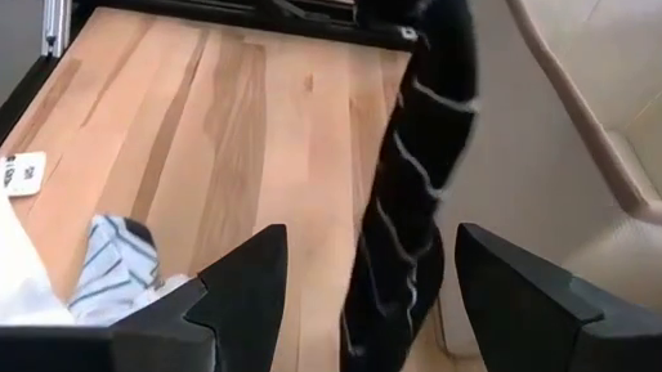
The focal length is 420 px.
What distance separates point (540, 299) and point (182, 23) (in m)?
0.545

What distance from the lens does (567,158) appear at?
0.681ft

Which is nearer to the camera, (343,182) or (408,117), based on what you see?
(408,117)

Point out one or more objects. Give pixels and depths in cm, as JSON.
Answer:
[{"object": "sock", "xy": [415, 183], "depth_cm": 7.9}]

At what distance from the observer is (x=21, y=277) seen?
0.985ft

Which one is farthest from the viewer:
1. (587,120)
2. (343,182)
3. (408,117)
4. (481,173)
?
(343,182)

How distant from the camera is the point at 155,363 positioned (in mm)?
41

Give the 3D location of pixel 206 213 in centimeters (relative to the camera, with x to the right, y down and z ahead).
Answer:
(-10.7, 2.3, 36.1)

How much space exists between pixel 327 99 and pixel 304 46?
0.332 ft

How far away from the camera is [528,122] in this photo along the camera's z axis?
0.241m

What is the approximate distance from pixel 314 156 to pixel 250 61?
0.529 feet

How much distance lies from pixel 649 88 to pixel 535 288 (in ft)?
1.711

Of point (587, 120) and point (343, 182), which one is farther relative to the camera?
point (343, 182)

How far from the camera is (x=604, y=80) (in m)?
0.459

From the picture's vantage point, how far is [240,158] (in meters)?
0.404

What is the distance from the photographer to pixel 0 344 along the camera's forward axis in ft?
0.116

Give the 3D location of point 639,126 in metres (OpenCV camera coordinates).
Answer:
(0.368, -0.071, 0.494)

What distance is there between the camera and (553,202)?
0.218 metres
